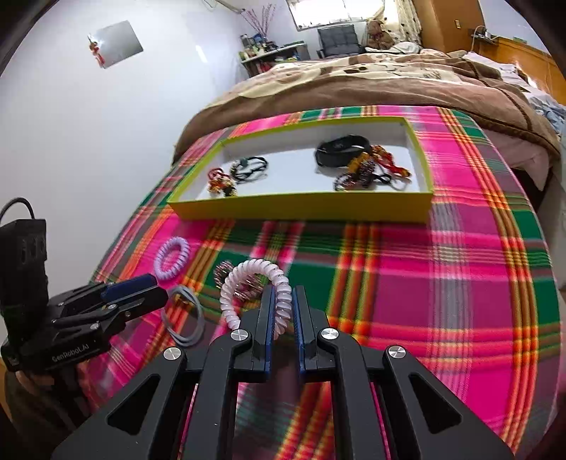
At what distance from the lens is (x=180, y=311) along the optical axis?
0.574 feet

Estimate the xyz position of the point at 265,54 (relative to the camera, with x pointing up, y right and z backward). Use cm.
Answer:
(220.9, -18.8, -192.7)

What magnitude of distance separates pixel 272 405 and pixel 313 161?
0.817ft

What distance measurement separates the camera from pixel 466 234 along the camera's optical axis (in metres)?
0.129

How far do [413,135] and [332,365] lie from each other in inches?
9.00

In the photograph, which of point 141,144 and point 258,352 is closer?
point 258,352

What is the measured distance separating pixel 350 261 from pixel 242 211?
0.113 meters

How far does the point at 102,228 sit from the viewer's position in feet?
3.380

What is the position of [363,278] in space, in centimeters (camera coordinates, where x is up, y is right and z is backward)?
(-2.9, 5.8, -14.4)

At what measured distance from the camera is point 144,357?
5.93 inches

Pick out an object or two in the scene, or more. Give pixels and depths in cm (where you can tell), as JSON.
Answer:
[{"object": "pale pink spiral hair tie", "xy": [254, 269]}, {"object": "lilac spiral hair tie", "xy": [171, 258]}, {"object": "yellow-green tray", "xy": [301, 209], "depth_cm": 18.5}, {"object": "beaded bracelet", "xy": [226, 272]}, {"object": "white wall", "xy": [105, 141], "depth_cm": 95.6}, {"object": "grey hair tie", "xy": [183, 315]}]

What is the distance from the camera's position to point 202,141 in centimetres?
46.5

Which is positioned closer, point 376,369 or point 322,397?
point 376,369

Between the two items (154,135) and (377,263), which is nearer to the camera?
(377,263)

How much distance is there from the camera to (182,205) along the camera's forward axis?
0.772ft

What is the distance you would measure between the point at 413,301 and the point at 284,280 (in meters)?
0.087

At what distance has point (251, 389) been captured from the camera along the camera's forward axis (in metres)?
0.116

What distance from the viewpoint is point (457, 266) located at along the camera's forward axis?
0.119m
